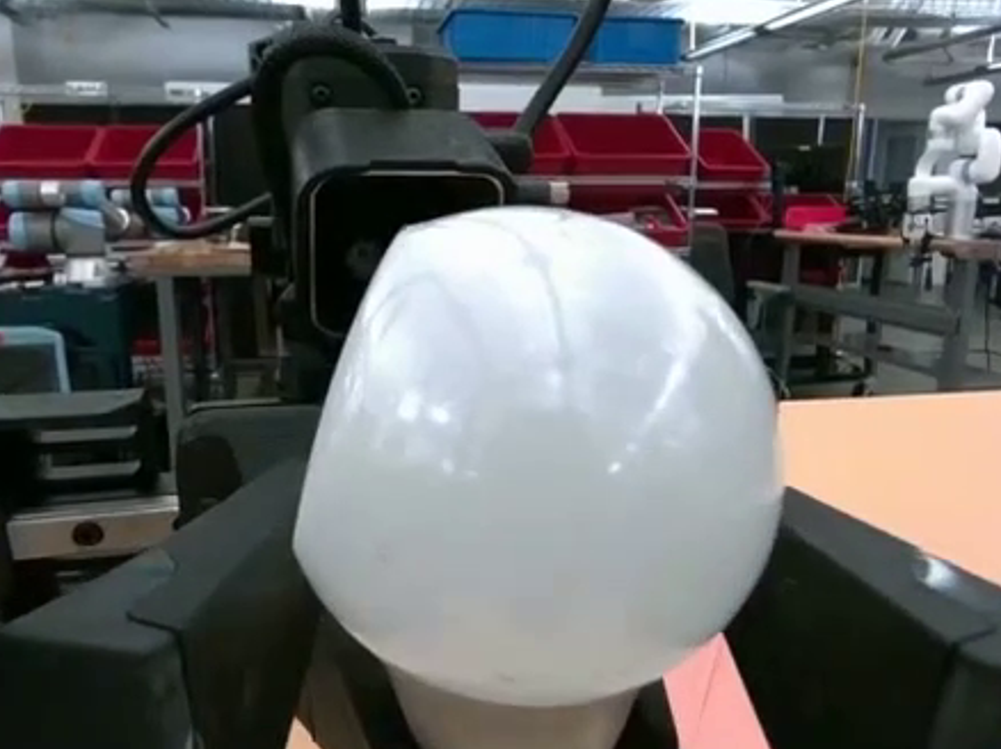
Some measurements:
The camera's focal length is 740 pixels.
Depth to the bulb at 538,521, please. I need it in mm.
72 millimeters

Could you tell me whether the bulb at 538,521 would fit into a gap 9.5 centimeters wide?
yes

